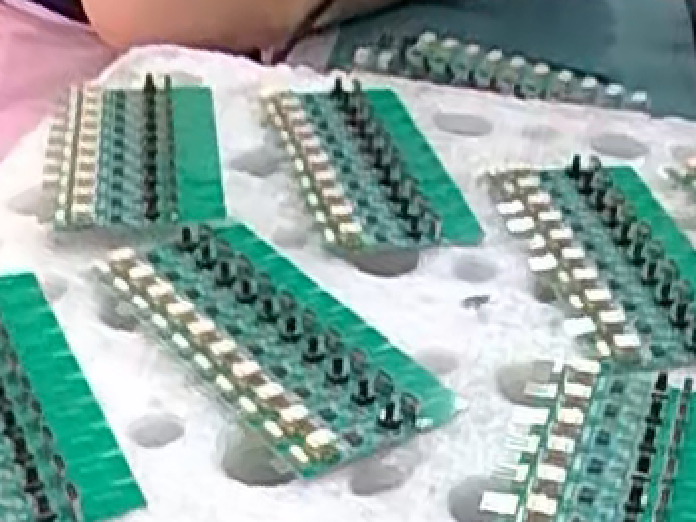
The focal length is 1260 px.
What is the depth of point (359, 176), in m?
0.518
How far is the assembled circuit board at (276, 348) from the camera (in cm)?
42.0
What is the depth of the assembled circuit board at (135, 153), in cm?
52.0
